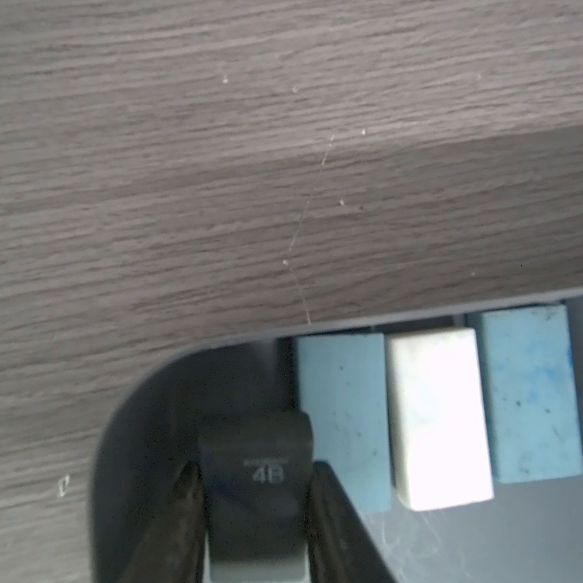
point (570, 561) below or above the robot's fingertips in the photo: Below
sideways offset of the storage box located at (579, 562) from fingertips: Right: 10.1 cm
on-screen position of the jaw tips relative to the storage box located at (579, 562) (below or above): Above
